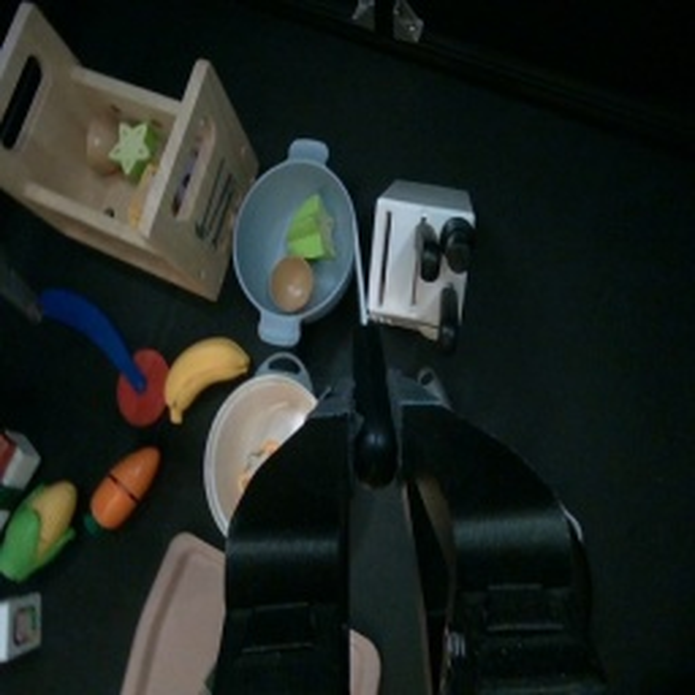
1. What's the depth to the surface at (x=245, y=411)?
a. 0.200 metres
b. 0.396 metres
b. 0.396 metres
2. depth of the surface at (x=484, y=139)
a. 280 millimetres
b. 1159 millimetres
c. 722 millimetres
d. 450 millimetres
d. 450 millimetres
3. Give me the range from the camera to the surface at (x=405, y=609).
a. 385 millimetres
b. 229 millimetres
a. 385 millimetres
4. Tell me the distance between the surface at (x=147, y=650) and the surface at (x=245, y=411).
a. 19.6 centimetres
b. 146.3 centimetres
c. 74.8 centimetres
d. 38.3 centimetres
a. 19.6 centimetres
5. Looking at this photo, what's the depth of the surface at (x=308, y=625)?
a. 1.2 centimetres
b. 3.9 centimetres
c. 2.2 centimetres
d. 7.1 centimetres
d. 7.1 centimetres
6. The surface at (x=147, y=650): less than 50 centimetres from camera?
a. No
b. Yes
b. Yes
